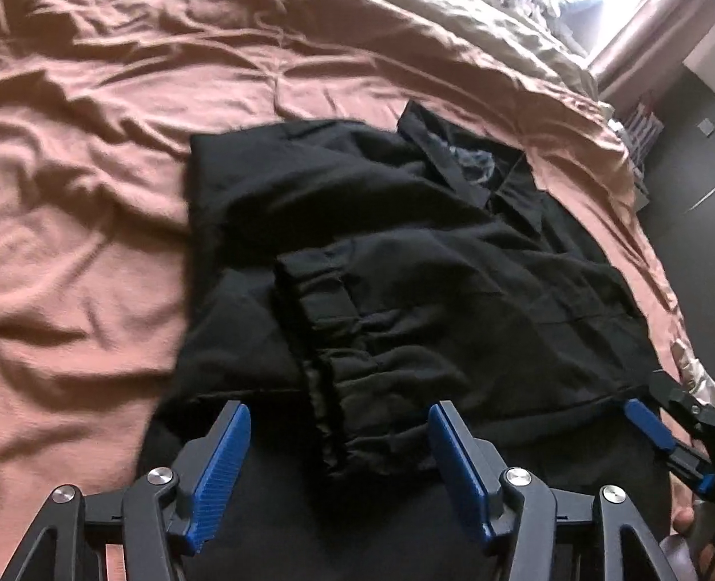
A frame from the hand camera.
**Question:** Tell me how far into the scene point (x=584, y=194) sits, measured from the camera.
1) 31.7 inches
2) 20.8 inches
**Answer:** 2)

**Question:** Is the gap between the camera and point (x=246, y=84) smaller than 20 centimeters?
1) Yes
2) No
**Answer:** 2)

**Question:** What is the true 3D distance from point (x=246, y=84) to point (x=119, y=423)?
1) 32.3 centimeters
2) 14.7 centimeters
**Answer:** 1)

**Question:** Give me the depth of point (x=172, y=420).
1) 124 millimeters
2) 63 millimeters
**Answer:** 1)

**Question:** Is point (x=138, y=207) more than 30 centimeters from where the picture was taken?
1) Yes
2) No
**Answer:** 2)

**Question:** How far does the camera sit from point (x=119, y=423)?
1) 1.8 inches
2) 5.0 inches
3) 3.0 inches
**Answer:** 2)

